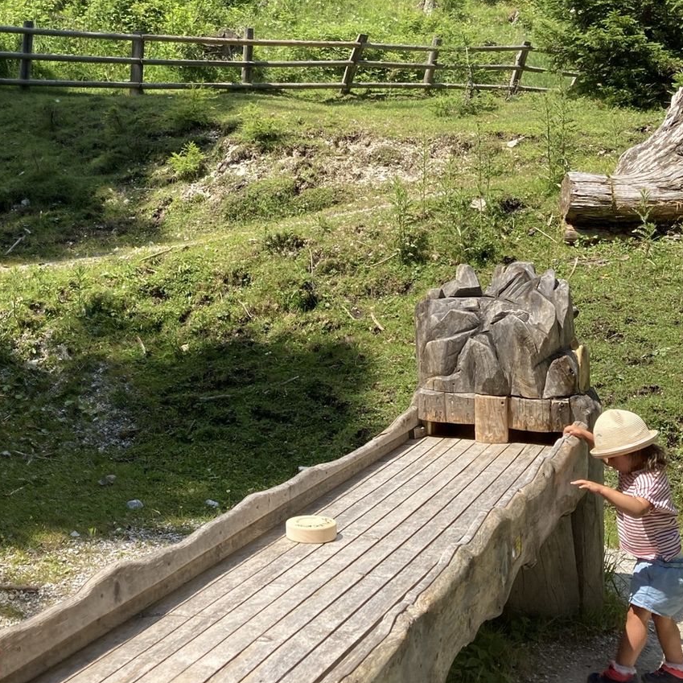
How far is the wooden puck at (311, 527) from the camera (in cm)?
439.1
